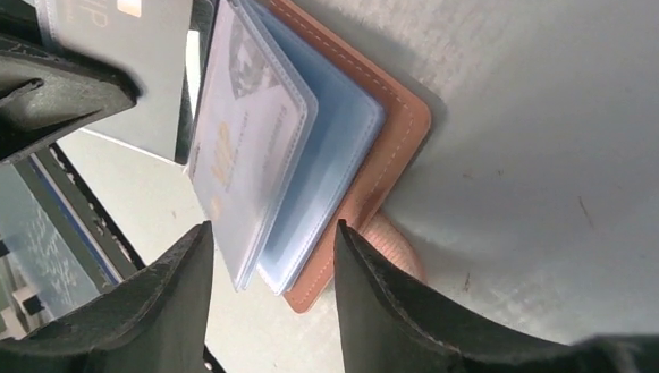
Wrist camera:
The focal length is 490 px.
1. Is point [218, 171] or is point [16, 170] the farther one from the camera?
Point [16, 170]
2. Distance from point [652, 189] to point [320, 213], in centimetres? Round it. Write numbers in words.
Eight centimetres
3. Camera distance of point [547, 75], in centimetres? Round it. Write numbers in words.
Ten centimetres
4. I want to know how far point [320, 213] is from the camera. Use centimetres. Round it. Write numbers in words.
Fifteen centimetres
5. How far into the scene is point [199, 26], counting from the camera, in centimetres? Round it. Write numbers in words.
Fifteen centimetres
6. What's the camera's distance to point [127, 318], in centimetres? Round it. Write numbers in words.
Eight centimetres
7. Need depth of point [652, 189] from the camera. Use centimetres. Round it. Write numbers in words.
Ten centimetres
